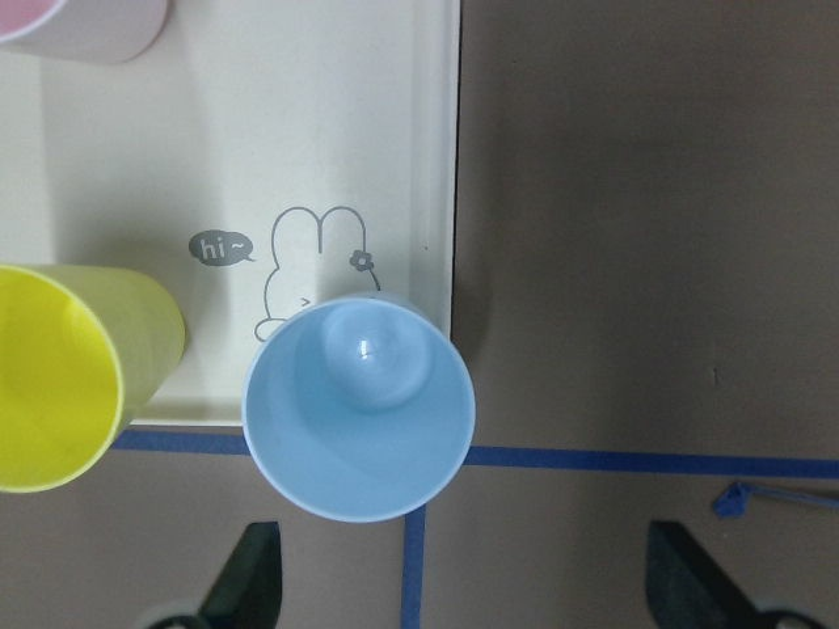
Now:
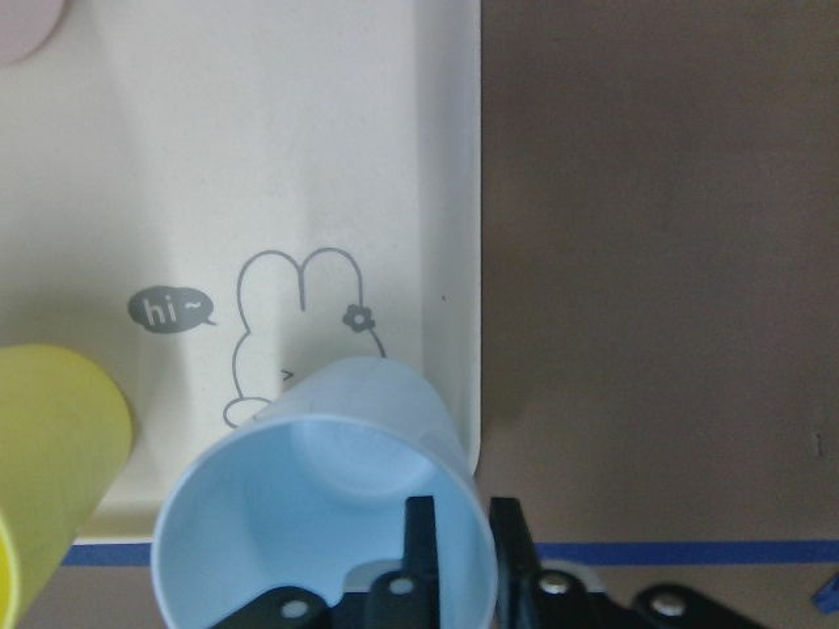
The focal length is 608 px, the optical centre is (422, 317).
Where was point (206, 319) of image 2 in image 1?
[247, 256]
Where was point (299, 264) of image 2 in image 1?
[319, 217]
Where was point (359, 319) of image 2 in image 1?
[362, 261]
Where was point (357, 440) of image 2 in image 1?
[356, 356]
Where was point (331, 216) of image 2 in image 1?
[344, 182]
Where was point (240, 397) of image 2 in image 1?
[268, 318]
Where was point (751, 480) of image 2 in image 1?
[661, 403]
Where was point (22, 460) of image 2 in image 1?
[128, 325]
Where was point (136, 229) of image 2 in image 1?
[200, 186]
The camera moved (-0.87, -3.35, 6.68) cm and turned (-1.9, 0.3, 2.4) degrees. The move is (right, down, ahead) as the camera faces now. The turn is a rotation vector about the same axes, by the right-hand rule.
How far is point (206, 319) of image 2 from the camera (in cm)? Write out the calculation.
Same point in image 1: (247, 256)
Lens distortion: small
Corrected for the turn = (247, 256) rotated by (1.9, -0.3, -2.4) degrees = (240, 243)
Shift in y = 243 - 319 = -76 px
Pixels from centre = 243 - 317 = -74 px
Depth = (focal length · move down - pixels from centre · move ahead) / shift = (608 · (-3.35) - (-74) · 6.68) / (-76) = (-2036.8 - (-494.32)) / (-76) = -1542.48 / (-76) = 20.3 cm
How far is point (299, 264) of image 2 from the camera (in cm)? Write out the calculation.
Same point in image 1: (319, 217)
Lens distortion: small
Corrected for the turn = (319, 217) rotated by (1.9, -0.3, -2.4) degrees = (311, 201)
Shift in y = 201 - 264 = -63 px
Pixels from centre = 201 - 317 = -116 px
Depth = (focal length · move down - pixels from centre · move ahead) / shift = (608 · (-3.35) - (-116) · 6.68) / (-63) = (-2036.8 - (-774.88)) / (-63) = -1261.92 / (-63) = 20.0 cm
